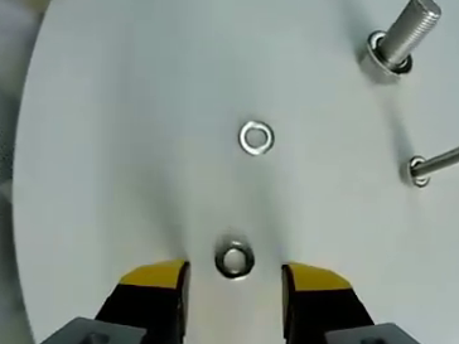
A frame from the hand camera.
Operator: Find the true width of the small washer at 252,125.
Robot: About 19 mm
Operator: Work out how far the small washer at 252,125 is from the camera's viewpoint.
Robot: About 141 mm
